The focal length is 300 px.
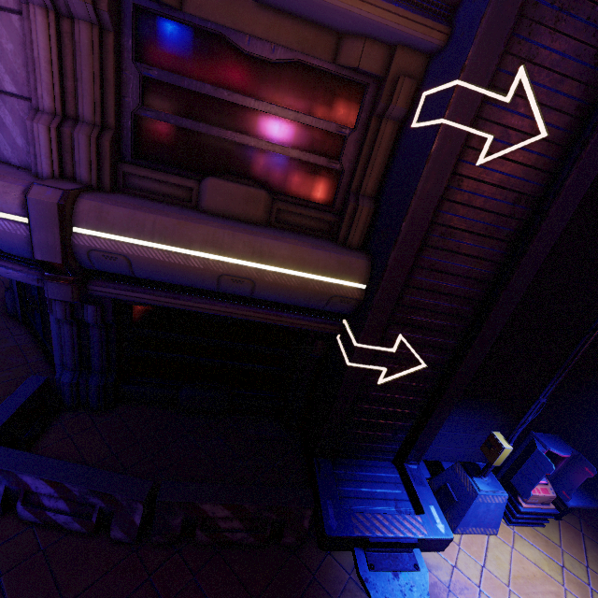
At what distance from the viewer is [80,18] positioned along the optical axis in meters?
3.87

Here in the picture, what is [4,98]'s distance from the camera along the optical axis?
4445 millimetres

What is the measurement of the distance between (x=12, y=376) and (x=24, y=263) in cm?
364

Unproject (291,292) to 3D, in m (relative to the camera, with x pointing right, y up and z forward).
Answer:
(-0.13, 0.10, 5.05)

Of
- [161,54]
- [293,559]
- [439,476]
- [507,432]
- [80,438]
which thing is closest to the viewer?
[161,54]

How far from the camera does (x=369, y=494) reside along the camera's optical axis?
6.11 metres

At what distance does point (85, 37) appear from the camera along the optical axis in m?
3.97

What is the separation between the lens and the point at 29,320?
7.99 meters

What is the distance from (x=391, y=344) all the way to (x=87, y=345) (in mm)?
6032

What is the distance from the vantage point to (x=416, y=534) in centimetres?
538

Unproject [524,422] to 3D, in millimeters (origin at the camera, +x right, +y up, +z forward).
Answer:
(4154, -2279, 5504)

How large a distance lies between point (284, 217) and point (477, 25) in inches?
137

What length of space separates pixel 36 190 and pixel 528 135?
6714 millimetres

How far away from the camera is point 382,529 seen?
532cm

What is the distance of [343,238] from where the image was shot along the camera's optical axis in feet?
18.0

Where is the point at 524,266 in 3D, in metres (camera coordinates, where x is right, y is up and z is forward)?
(3.62, 0.52, 4.80)

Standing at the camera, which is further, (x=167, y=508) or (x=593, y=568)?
(x=593, y=568)

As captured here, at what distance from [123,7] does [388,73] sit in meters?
3.82

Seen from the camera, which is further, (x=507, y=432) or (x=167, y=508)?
(x=507, y=432)

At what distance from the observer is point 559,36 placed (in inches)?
145

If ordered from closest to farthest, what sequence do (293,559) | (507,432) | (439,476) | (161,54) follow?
(161,54) < (293,559) < (439,476) < (507,432)

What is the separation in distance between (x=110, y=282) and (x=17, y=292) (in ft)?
16.8
